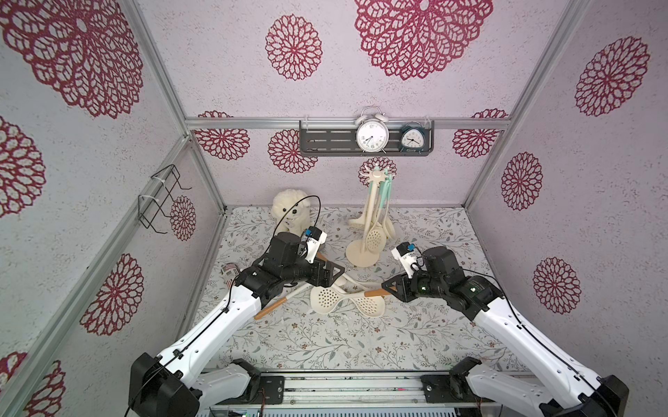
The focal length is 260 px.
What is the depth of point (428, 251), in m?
0.599
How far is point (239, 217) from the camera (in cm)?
120.5
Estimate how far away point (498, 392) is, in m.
0.564
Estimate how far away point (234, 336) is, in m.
0.857
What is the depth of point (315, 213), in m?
1.214
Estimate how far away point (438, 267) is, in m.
0.577
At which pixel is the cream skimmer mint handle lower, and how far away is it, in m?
(390, 228), 1.015 m
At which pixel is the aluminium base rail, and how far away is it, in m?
(396, 391), 0.770 m
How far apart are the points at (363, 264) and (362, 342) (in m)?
0.299
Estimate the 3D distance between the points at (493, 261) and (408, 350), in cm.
57.0
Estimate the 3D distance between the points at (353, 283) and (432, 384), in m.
0.389
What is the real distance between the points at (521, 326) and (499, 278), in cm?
67.6
